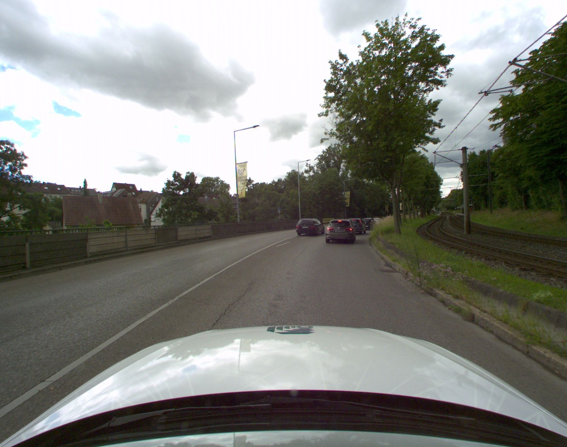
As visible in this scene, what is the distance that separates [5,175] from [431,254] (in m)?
18.5

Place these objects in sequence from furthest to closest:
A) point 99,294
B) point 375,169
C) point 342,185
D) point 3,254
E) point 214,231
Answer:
point 342,185 → point 214,231 → point 375,169 → point 3,254 → point 99,294

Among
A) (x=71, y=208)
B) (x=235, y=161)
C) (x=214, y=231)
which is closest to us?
(x=214, y=231)

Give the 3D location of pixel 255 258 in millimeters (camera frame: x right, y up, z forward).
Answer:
(-1093, -1344, 11226)

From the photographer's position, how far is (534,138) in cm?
2292

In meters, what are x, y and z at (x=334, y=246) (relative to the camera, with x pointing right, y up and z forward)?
(2.85, -1.23, 15.64)

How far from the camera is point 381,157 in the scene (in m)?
15.7

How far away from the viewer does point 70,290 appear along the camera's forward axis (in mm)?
6196

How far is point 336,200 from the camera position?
66.4 m

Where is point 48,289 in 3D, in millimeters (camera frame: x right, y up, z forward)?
(-5136, -1418, 6265)

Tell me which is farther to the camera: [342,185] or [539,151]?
[342,185]

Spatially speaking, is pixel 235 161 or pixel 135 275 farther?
pixel 235 161

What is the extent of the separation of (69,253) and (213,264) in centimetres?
469

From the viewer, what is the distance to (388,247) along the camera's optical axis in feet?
41.2

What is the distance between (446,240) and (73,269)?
18767mm

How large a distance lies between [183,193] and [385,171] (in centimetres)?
2267

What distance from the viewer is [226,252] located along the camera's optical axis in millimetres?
13282

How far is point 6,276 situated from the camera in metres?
7.03

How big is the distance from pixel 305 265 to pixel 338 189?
58536mm

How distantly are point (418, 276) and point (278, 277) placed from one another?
339 centimetres

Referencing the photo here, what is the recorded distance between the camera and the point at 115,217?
4906 cm

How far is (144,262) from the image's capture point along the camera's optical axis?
10.0 m

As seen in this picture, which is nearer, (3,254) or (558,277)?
(558,277)
